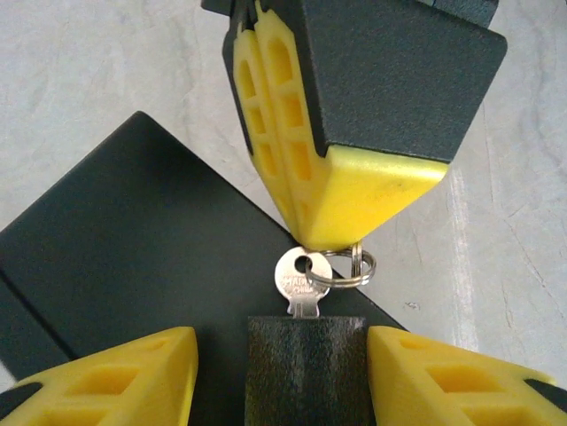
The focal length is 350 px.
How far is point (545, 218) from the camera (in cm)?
28.4
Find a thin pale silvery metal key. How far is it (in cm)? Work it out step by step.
Pixel: (294, 286)
Edges: (274, 277), (329, 288)
Apparent size = √((329 - 274)² + (288 - 277)²) = 56 px
Physical size ≈ 1.6 cm
Distance = focal length · physical size / apparent size = 350 · 1.6 / 56 = 10.0 cm
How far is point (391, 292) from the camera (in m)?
0.27
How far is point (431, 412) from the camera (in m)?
0.06
